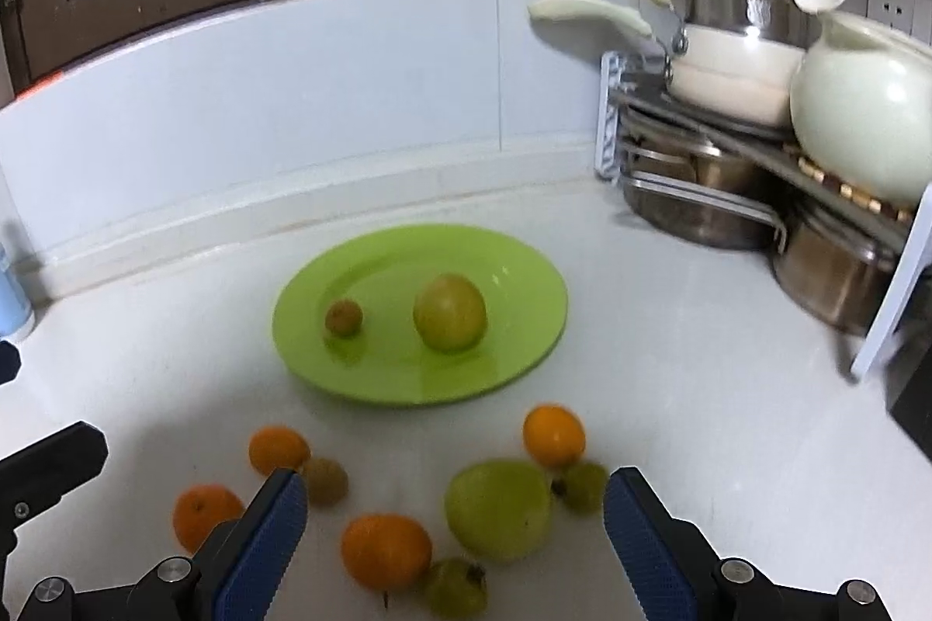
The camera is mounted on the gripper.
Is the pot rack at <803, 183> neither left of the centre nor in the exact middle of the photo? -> Yes
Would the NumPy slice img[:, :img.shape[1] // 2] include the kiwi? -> Yes
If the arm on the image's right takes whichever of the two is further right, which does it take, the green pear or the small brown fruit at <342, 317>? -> The green pear
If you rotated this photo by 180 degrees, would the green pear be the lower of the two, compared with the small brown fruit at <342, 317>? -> No
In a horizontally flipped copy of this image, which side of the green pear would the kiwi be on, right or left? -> Right
